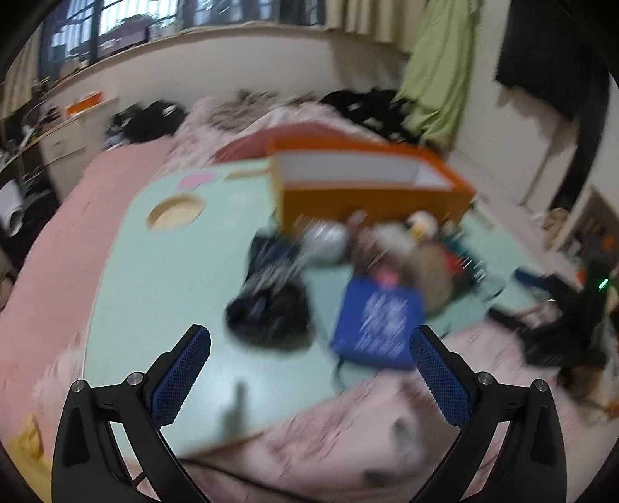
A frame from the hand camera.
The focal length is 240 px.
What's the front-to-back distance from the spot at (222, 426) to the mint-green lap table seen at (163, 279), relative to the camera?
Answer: That's about 76 mm.
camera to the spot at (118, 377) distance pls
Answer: 126 mm or so.
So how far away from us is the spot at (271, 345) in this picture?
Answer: Estimated at 166 mm.
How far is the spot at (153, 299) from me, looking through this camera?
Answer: Maybe 180 mm.
